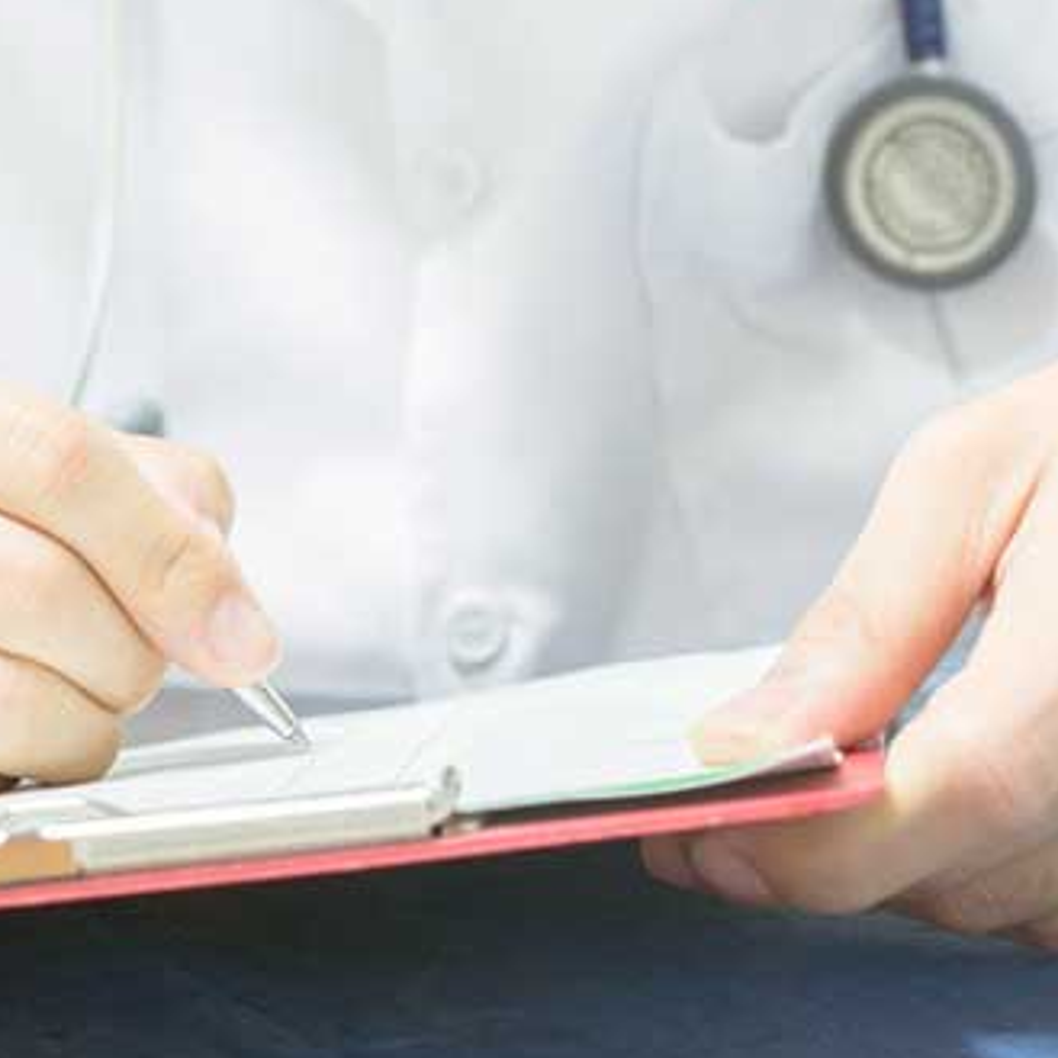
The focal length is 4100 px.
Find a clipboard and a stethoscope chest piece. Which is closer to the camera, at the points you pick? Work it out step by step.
Clipboard: at (53, 866), depth ≈ 52.7 cm
Stethoscope chest piece: at (930, 181), depth ≈ 94.4 cm
Comparison: 52.7 < 94.4
Closer to the camera: clipboard
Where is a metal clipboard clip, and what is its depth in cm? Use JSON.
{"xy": [30, 847], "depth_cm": 52.6}
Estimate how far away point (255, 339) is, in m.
0.901
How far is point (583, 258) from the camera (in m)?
0.920
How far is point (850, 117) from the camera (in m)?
0.933
